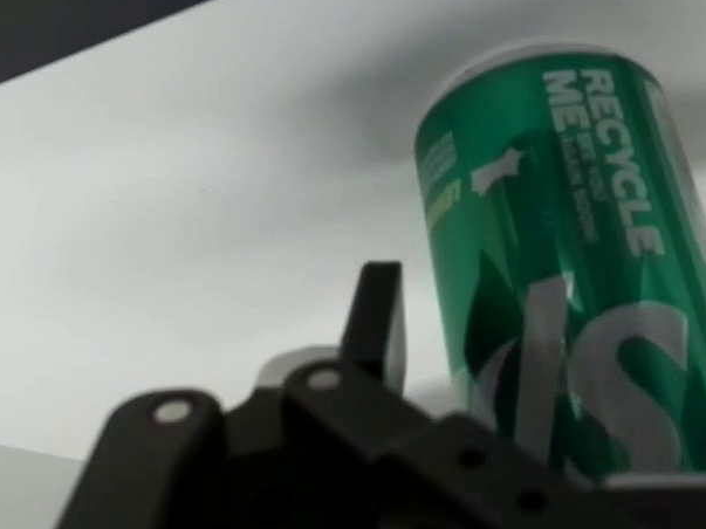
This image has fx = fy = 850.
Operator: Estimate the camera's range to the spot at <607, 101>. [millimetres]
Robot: Depth: 157 millimetres.
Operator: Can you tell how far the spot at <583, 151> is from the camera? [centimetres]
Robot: Looks like 15.0 centimetres.
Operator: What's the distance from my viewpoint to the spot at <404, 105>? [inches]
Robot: It's 7.1 inches away.
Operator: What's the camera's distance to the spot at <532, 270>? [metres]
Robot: The spot at <532, 270> sits about 0.143 metres away.
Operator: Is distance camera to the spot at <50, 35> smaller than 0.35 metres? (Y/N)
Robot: Y
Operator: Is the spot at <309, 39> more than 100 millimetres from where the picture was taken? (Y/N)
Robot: Y
